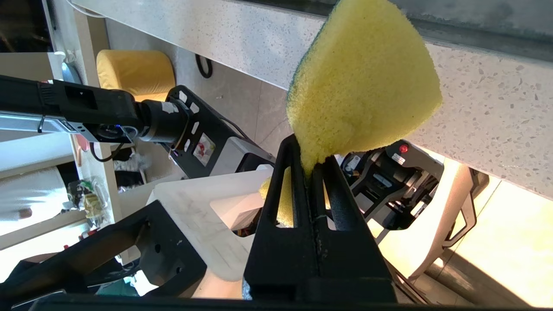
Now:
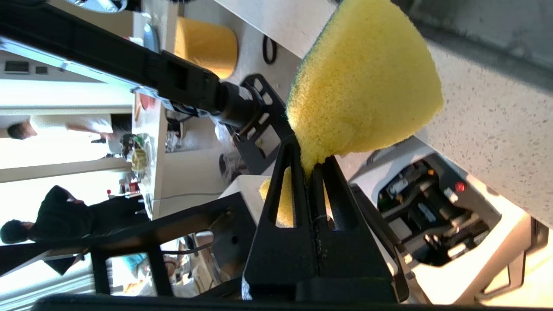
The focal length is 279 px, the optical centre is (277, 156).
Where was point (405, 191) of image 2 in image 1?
[359, 166]
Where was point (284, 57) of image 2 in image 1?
[220, 69]
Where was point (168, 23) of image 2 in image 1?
[84, 56]
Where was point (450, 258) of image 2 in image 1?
[413, 217]
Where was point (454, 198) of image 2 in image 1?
[402, 160]
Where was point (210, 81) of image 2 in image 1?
[123, 98]
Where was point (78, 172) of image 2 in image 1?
[34, 237]
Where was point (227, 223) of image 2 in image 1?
[150, 234]
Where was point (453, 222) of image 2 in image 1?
[408, 183]
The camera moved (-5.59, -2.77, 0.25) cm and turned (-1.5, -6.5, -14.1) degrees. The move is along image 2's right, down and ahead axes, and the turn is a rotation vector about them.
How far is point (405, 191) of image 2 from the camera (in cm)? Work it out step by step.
In image 1: (359, 166)
Lens distortion: small
Corrected for the turn = (359, 166) rotated by (1.5, 6.5, 14.1) degrees = (390, 183)
Shift in x = 390 - 405 = -15 px
Pixels from centre = 390 - 277 = 113 px
Depth = (focal length × move right - pixels from centre × move ahead) / shift = (279 × (-5.59) - 113 × 0.25) / (-15) = (-1559.61 - 28.25) / (-15) = -1587.86 / (-15) = 105.9 cm
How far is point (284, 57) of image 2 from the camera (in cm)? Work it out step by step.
In image 1: (220, 69)
Lens distortion: small
Corrected for the turn = (220, 69) rotated by (1.5, 6.5, 14.1) degrees = (275, 55)
Shift in x = 275 - 284 = -9 px, too small to triangulate
Estimated depth ≈ 189.1 cm
